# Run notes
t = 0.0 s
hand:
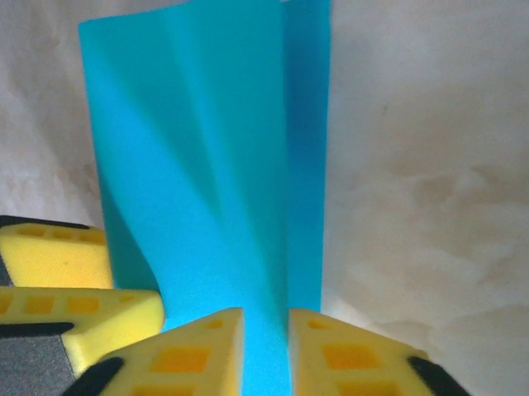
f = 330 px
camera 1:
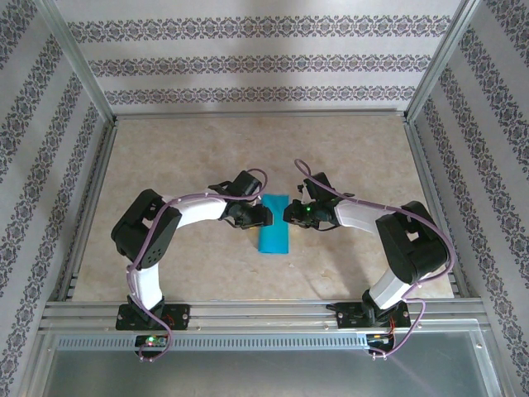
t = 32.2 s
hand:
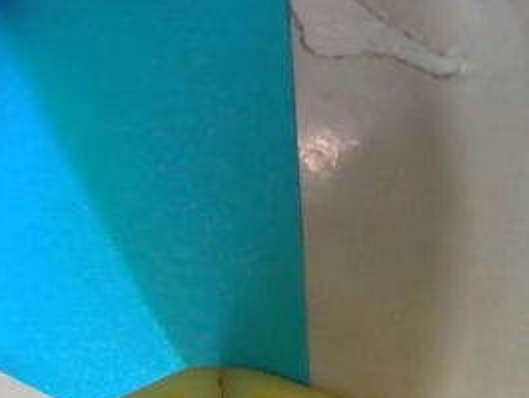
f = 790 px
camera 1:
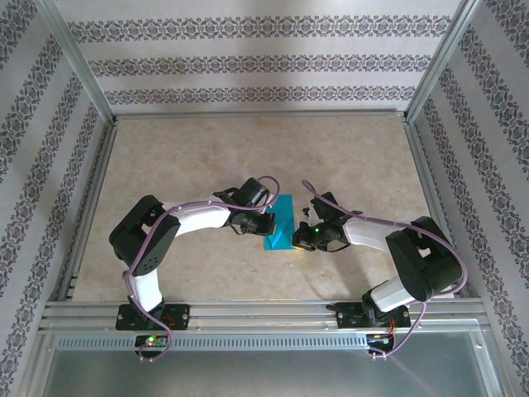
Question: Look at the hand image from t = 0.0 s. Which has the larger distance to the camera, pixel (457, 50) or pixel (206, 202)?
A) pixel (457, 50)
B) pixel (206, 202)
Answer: B

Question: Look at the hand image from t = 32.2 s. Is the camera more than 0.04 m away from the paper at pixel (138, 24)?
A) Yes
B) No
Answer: A

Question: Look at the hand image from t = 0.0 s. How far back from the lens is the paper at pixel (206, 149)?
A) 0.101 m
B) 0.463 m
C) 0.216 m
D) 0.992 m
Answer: A

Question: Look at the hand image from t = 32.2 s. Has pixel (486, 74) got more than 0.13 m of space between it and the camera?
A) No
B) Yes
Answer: A

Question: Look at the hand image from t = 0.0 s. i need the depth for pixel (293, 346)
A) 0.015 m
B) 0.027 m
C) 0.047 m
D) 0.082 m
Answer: D

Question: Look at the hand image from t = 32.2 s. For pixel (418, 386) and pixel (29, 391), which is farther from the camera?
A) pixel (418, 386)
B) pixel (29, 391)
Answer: B

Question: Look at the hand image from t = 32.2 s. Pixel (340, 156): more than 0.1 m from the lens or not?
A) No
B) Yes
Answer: A

